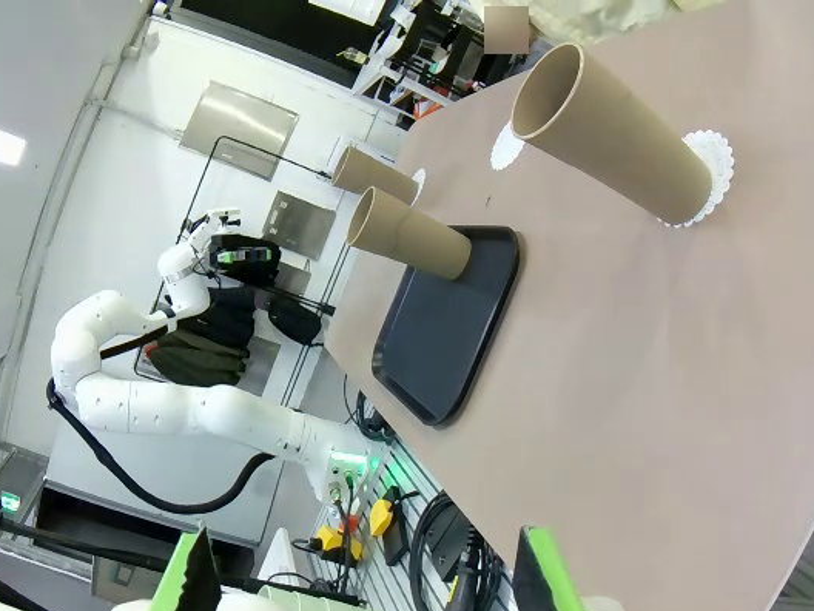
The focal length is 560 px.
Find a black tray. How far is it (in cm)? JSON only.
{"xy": [450, 324], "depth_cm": 74.2}
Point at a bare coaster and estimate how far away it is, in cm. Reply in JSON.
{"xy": [506, 151], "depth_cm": 73.5}
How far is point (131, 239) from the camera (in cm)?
418.8
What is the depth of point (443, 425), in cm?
67.8
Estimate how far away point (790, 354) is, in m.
0.276
